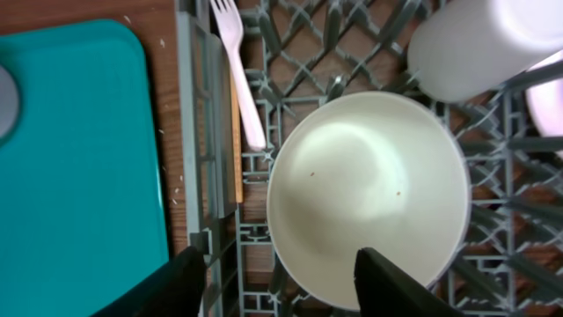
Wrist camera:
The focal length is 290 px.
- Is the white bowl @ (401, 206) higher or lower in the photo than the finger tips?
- higher
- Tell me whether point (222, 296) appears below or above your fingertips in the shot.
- below
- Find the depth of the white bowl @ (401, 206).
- 0.198 meters
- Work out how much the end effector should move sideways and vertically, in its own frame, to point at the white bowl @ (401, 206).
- right by 0.085 meters and down by 0.042 meters
